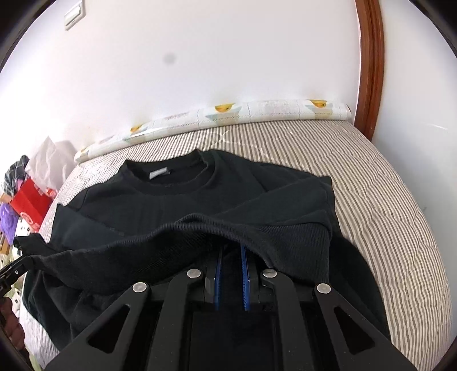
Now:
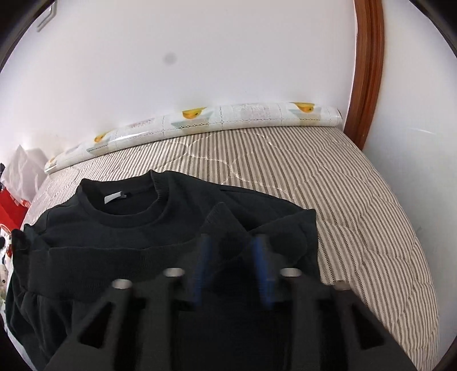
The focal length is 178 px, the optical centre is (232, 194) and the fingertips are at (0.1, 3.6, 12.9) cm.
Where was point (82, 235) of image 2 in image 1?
[126, 204]
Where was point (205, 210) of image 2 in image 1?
[248, 178]
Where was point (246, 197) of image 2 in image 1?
[277, 169]
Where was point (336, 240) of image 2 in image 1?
[349, 201]
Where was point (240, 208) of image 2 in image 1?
[272, 175]
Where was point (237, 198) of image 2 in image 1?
[271, 170]
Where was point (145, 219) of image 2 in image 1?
[193, 187]
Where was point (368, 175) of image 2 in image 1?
[374, 157]
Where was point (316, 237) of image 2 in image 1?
[332, 195]
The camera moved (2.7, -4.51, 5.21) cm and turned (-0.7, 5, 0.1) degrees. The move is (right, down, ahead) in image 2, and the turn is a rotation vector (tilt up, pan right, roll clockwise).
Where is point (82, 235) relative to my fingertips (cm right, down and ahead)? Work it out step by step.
In image 1: (126, 204)
Lens distortion: too large to triangulate
Depth ≈ 18.3 cm
Right of the camera ≈ -21.8 cm
Down from the camera ≈ 5.9 cm
Offset = (right, down, depth) - fingertips = (-21.8, 5.9, 18.3) - (0.1, 3.6, 12.9) = (-21.9, 2.3, 5.4) cm
Between the fingers? no
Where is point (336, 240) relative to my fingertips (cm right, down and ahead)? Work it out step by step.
In image 1: (349, 201)
Lens distortion: too large to triangulate
Depth ≈ 17.3 cm
Right of the camera ≈ 12.0 cm
Down from the camera ≈ 5.3 cm
Offset = (right, down, depth) - fingertips = (12.0, 5.3, 17.3) - (0.1, 3.6, 12.9) = (11.9, 1.7, 4.4) cm
Between the fingers? no
